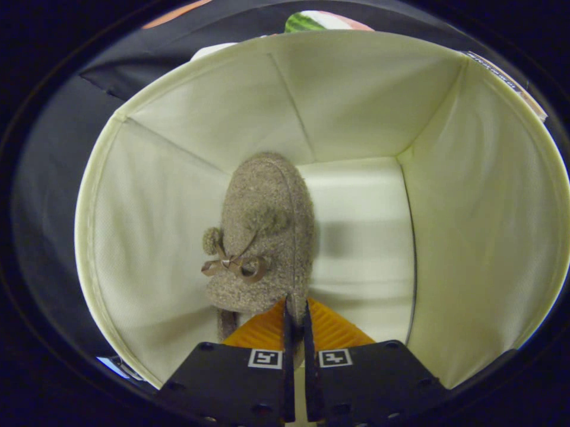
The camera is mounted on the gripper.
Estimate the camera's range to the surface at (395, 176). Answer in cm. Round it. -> 17 centimetres
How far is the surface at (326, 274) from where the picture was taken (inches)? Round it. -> 6 inches
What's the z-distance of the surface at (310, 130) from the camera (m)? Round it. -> 0.13 metres
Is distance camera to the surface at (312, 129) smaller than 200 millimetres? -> yes
